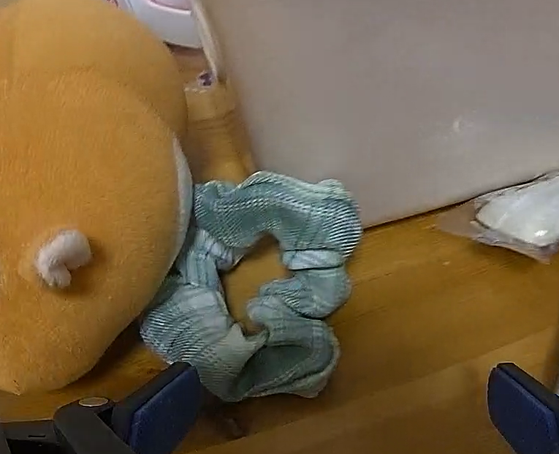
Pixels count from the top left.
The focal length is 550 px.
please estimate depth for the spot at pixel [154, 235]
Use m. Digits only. 0.167
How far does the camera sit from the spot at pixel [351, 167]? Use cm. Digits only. 19.6
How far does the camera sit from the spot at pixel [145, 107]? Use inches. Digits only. 7.1
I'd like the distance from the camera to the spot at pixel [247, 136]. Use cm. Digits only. 20.6
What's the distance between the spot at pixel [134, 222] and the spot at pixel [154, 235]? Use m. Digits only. 0.009
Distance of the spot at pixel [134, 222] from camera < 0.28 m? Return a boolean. true
